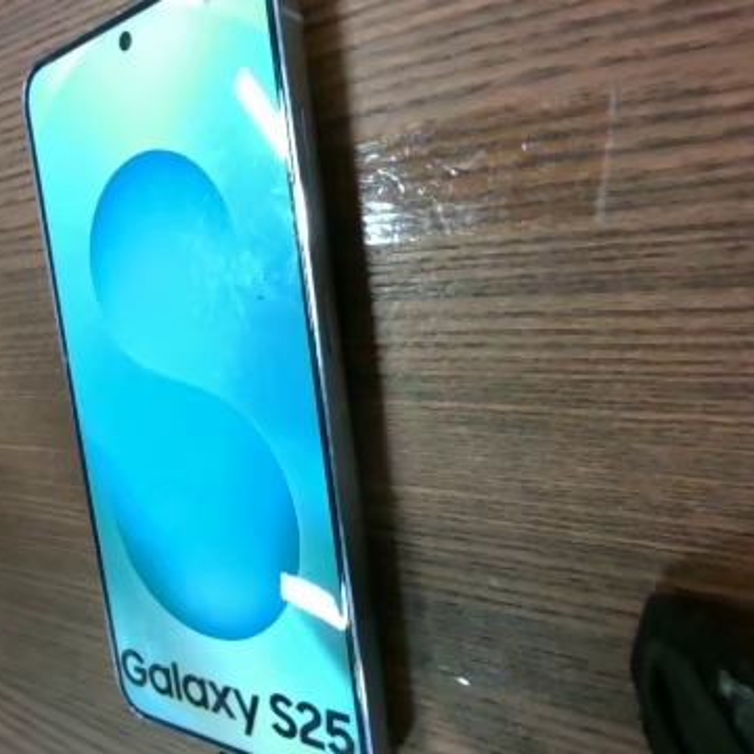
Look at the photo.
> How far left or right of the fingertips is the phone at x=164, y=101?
left by 0.027 m
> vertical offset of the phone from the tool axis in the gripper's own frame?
up by 0.065 m
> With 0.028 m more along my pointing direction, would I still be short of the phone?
yes
